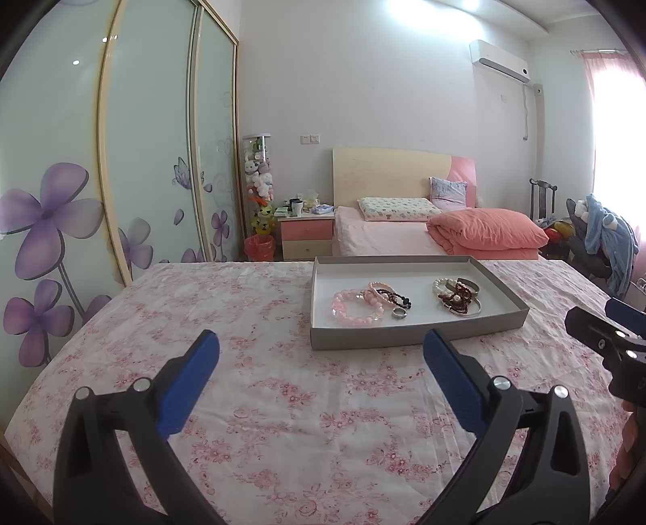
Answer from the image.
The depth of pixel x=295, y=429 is 7 in.
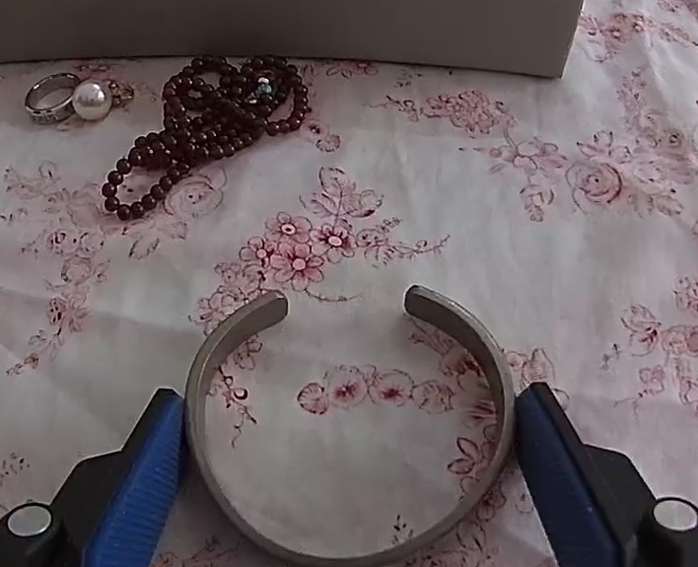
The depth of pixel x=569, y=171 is 6 in.
